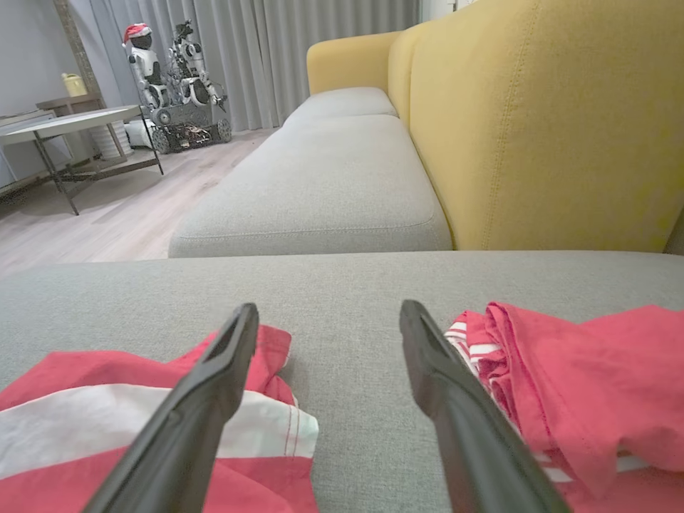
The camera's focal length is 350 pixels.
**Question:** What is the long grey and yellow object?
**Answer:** It is a sofa with grey seats and a yellow back.

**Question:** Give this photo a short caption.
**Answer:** Gripper above a sofa with red-and-white fabric

**Question:** Is the spot at (544, 128) at less than 9 in from the camera?
**Answer:** No.

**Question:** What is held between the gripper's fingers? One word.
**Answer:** Nothing

